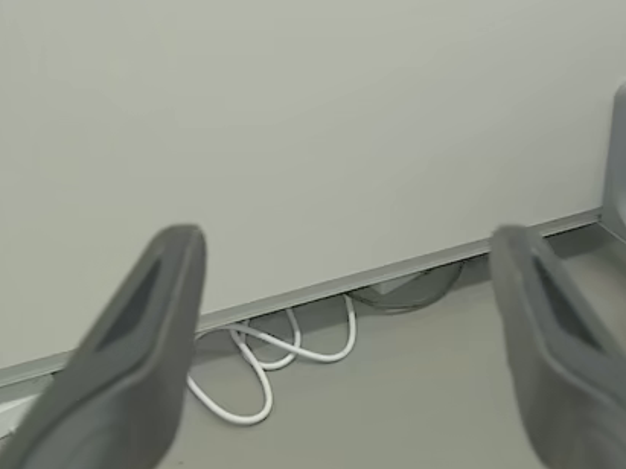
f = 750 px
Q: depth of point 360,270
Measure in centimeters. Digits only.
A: 82.5
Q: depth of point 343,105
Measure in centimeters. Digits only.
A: 71.4
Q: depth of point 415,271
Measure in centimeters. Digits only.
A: 92.9
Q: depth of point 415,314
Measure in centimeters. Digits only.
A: 88.2
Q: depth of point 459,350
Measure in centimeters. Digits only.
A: 82.2
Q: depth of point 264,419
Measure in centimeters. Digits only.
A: 77.1
